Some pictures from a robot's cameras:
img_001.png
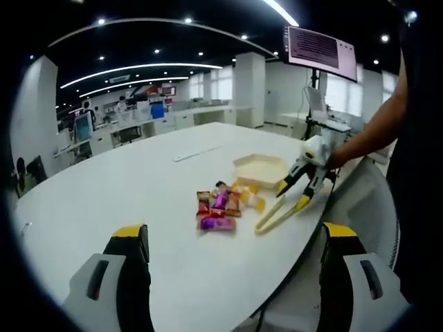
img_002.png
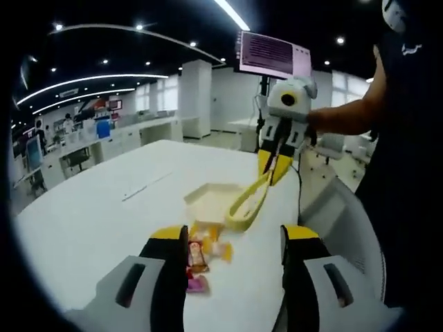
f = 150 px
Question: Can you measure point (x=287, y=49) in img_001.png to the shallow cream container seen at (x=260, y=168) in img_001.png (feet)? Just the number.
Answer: 2.8

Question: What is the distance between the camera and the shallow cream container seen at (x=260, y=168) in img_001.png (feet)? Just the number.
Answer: 1.8

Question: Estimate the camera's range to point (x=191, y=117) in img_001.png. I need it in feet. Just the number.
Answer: 8.6

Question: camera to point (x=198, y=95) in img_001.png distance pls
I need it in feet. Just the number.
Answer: 20.4

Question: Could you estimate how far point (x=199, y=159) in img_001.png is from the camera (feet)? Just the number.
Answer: 2.1

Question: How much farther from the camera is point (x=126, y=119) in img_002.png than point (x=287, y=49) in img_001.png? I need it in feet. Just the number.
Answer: 7.5

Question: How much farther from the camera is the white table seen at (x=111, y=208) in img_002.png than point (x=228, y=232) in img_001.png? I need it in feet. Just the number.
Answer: 0.3

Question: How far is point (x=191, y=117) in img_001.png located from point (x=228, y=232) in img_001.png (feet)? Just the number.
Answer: 8.7

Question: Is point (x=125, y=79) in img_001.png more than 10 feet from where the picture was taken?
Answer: Yes.

